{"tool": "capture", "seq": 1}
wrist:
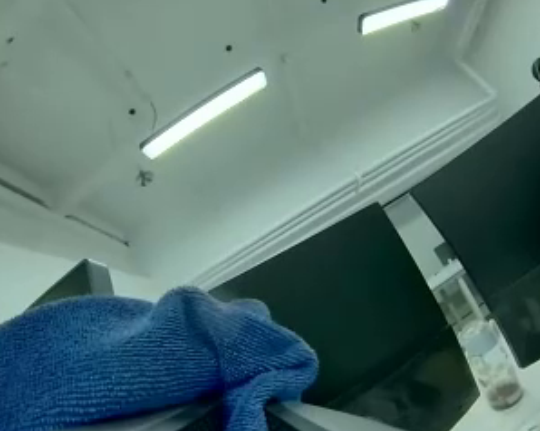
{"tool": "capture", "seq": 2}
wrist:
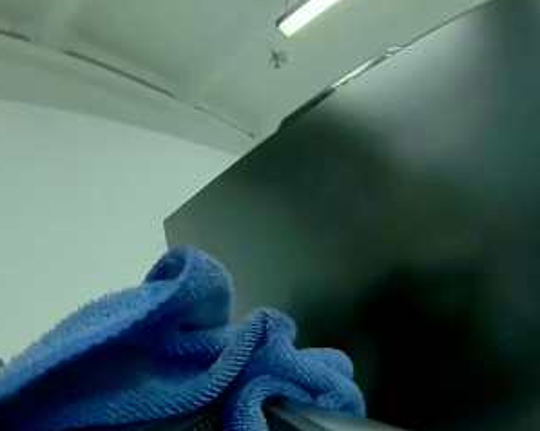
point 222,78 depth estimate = 2.76 m.
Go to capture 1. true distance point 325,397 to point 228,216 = 3.07 m.
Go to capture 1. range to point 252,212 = 3.28 m.
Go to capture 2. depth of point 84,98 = 1.98 m.
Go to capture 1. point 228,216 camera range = 3.32 m.
